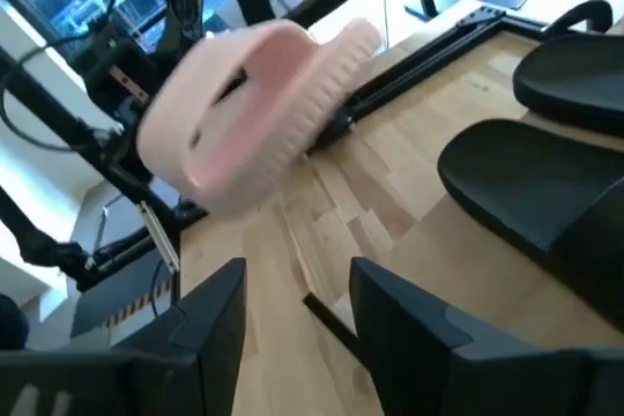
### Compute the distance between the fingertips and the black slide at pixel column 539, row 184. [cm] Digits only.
23.4

